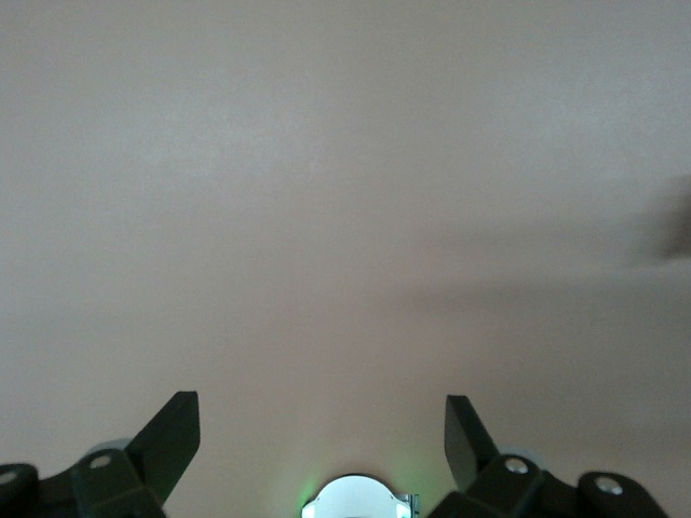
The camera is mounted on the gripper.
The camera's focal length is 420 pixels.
is pixel (470, 463) further away than 9 inches from cam
Yes or no?
Answer: no
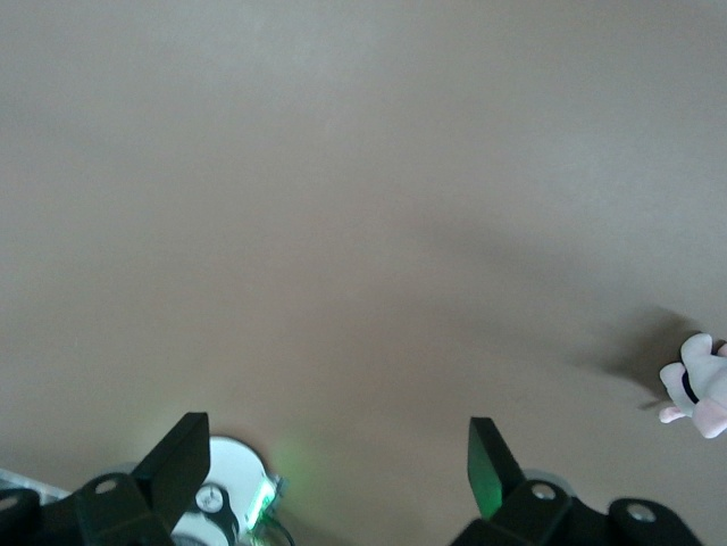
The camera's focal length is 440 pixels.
is pixel (48, 158) further away than 44 inches from cam
Yes or no?
Answer: no
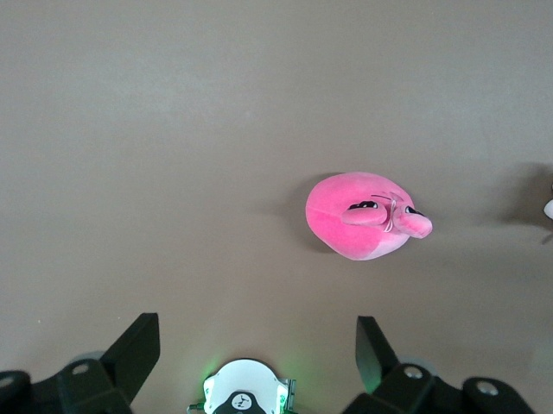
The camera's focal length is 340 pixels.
is pixel (381, 99) further away than 10 inches from cam
Yes or no?
Answer: yes
